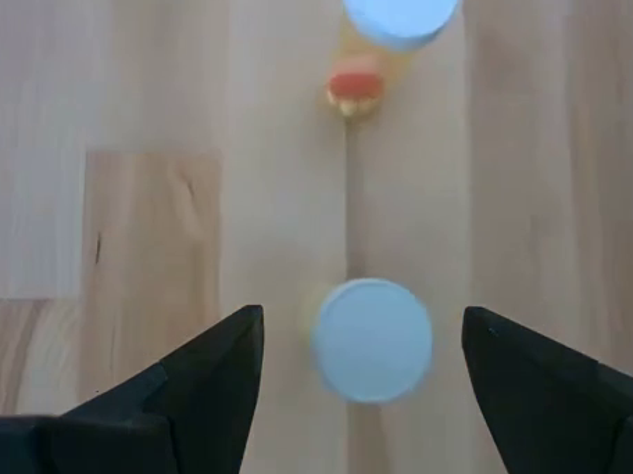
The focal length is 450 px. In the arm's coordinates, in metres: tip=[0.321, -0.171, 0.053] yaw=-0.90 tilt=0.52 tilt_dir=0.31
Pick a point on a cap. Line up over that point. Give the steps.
Cap: at (371, 331)
Going straight down, the gripper lands at: (366, 325)
Error right in the picture ~ -0.004 m
Error up in the picture ~ 0.000 m
Picture right, in the arm's axes = (cos(yaw), sin(yaw)) = (cos(-0.90), sin(-0.90)) = (0.622, -0.783)
Picture up, in the arm's axes = (-sin(yaw), cos(yaw)) = (0.783, 0.622)
Move = error right * picture right + error up * picture up = -0.004 * (0.622, -0.783) + 0.000 * (0.783, 0.622) = (-0.002, 0.003) m
Target = tip + move = (0.321, -0.171) + (-0.002, 0.003) = (0.319, -0.168) m
Distance to move = sqrt((-0.002)**2 + 0.003**2) = 0.004 m
Lined up already (within 0.02 m)? 0.004 < 0.02, so yes
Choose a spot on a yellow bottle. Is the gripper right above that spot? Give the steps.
Yellow bottle: at (393, 21)
Going straight down, the gripper lands at: (366, 325)
Error right in the picture ~ 0.001 m
Error up in the picture ~ 0.067 m
Picture right, in the arm's axes = (cos(yaw), sin(yaw)) = (cos(-0.90), sin(-0.90)) = (0.622, -0.783)
Picture up, in the arm's axes = (-sin(yaw), cos(yaw)) = (0.783, 0.622)
Move = error right * picture right + error up * picture up = 0.001 * (0.622, -0.783) + 0.067 * (0.783, 0.622) = (0.053, 0.041) m
Target = tip + move = (0.321, -0.171) + (0.053, 0.041) = (0.374, -0.130) m
Distance to move = sqrt(0.053**2 + 0.041**2) = 0.067 m
Lined up (within 0.02 m)? 0.067 >= 0.02, so no
